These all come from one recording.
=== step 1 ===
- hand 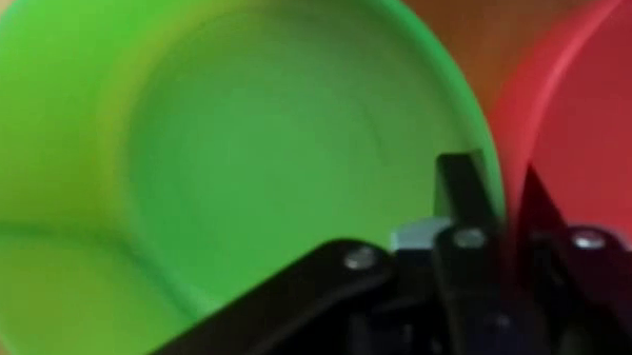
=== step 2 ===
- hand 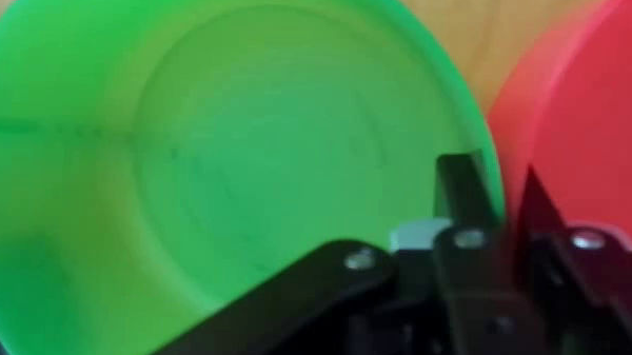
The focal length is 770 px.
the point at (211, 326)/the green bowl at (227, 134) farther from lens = green bowl at (227, 134)
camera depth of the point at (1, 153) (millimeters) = 181
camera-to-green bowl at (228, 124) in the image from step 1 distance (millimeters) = 202
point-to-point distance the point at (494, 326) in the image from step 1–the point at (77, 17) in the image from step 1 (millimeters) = 120
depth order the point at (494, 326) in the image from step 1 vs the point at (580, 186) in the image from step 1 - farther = point at (580, 186) in the image from step 1
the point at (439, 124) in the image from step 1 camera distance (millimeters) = 189
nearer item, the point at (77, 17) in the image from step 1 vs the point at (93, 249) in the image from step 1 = point at (77, 17) in the image from step 1
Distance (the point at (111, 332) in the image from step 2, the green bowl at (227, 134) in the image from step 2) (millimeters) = 58
